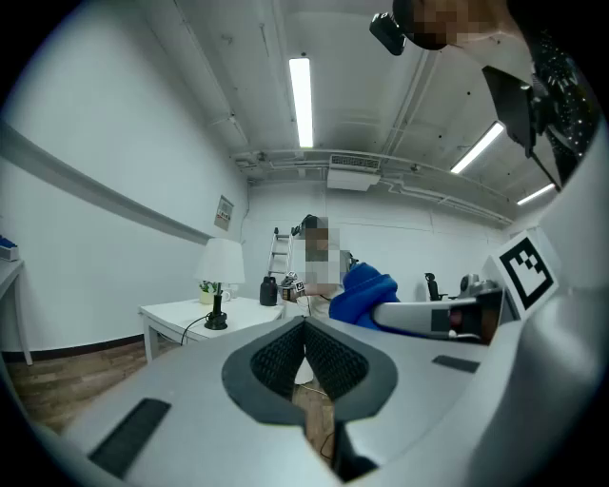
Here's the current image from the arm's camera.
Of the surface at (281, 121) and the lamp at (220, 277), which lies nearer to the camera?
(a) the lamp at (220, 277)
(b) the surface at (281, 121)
a
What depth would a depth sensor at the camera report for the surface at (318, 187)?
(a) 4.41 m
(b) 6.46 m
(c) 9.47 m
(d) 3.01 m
d
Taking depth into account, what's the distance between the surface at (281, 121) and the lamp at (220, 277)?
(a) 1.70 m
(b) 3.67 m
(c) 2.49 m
c
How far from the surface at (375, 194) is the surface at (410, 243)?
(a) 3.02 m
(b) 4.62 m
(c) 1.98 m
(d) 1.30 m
d
